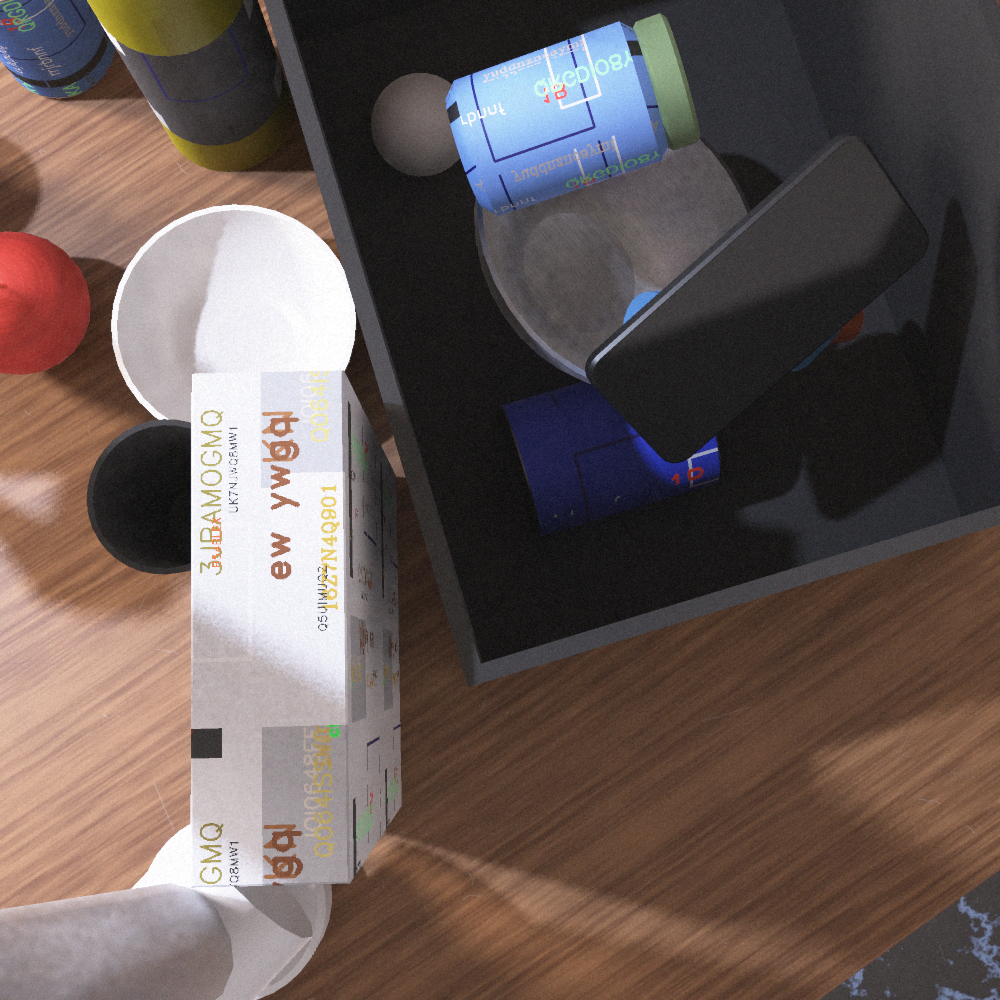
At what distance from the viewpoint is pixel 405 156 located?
745 mm

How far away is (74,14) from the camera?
72.7cm

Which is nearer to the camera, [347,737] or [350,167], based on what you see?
[347,737]

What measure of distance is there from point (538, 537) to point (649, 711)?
116 millimetres

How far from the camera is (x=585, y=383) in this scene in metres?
0.717

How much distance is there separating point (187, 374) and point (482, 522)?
189mm

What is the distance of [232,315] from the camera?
774mm

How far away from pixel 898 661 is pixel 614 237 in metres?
0.287

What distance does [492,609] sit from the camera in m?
0.755

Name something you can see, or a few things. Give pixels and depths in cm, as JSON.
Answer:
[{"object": "phone", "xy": [760, 300], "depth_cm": 60.5}, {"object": "box", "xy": [290, 631], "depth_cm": 48.3}]

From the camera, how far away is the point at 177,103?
696 millimetres

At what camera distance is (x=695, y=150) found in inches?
28.34

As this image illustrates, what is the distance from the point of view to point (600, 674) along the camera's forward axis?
0.754 meters

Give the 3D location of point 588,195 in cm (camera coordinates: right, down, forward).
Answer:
(4.9, -16.7, 73.4)

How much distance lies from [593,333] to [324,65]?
0.241 meters

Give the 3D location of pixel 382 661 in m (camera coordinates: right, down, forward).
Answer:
(-0.056, 0.077, 0.638)

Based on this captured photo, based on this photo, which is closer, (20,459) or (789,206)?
(789,206)

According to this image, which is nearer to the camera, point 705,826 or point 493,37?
point 705,826
